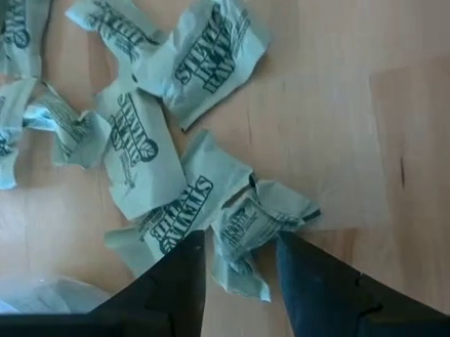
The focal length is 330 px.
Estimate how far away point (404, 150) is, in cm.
10.3
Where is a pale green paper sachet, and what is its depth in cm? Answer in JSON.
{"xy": [216, 173], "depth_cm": 11.7}
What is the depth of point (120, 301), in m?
0.06
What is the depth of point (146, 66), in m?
0.12
